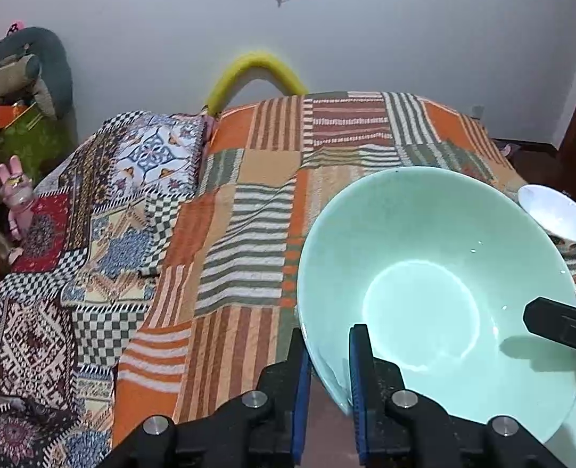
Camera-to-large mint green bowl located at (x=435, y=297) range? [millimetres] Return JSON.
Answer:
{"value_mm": 161}
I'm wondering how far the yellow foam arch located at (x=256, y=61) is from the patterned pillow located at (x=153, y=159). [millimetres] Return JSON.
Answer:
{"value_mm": 917}
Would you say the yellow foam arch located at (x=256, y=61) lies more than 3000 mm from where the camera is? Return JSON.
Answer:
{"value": false}
